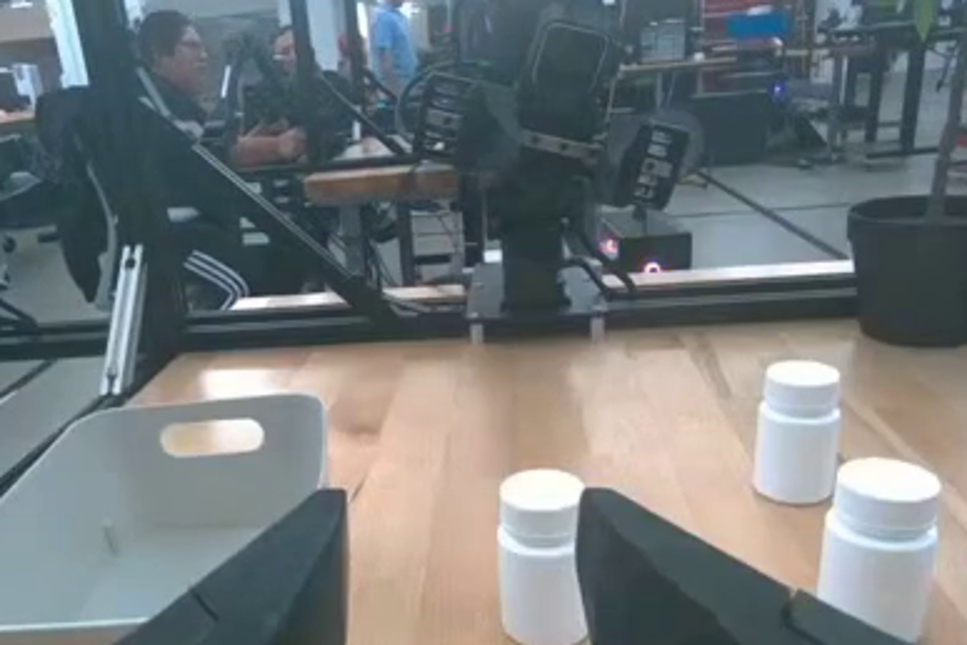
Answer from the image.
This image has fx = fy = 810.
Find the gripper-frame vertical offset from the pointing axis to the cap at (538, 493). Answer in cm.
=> 10.3cm down
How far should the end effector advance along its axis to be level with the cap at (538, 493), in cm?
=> roughly 21.0cm
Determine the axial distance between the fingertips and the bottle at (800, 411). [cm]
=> roughly 30.3cm
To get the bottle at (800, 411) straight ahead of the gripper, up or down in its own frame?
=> down
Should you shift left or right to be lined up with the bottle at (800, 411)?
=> right
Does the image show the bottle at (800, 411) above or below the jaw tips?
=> above
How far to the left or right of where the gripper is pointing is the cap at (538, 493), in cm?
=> 4.9cm to the right
